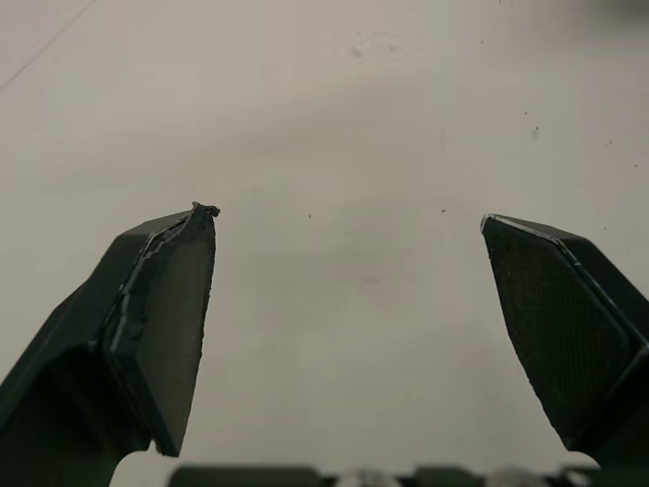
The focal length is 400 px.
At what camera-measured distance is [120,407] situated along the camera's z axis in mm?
60

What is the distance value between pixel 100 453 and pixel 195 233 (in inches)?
1.66

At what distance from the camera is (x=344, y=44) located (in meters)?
0.216

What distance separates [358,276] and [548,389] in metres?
0.070

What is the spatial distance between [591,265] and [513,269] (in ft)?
0.068

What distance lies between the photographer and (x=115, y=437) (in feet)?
0.203

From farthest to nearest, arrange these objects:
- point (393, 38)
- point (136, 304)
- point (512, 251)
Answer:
point (393, 38) > point (512, 251) > point (136, 304)

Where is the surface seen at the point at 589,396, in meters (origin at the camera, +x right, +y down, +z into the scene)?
(0.043, 0.025, 0.064)

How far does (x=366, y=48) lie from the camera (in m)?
0.209

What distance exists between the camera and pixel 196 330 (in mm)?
80

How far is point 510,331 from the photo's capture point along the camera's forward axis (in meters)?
0.090

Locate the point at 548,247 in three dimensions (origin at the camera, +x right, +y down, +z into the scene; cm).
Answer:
(4.1, 0.1, 7.3)

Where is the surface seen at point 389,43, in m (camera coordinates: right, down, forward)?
(0.033, -0.103, 0.206)

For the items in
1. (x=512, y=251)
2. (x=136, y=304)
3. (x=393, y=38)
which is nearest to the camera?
(x=136, y=304)

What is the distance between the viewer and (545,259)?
7.4cm

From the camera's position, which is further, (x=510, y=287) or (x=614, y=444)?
(x=510, y=287)

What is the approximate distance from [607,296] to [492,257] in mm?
36

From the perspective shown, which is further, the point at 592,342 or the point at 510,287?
the point at 510,287

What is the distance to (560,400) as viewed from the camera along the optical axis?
2.82 inches

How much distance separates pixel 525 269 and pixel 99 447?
8.3cm

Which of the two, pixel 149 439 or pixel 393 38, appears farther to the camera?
pixel 393 38

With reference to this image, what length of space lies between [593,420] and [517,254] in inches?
1.33

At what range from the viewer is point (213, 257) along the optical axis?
0.322 feet
